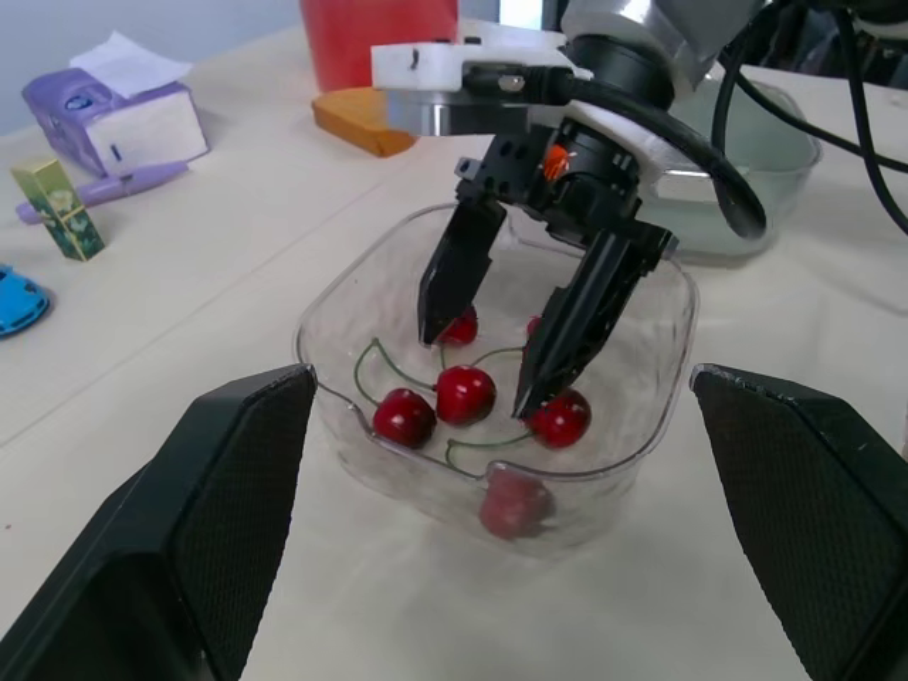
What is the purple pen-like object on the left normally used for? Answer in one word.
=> Writing
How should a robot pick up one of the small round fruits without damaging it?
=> Grip it gently by the stem or with light pressure so that it isn't crushed.
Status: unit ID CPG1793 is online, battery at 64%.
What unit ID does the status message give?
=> The unit ID is CPG1793.
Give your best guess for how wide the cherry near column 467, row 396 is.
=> Approx. 30mm.
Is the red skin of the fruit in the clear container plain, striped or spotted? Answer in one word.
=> Plain
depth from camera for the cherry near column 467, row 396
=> Approx. 270mm.
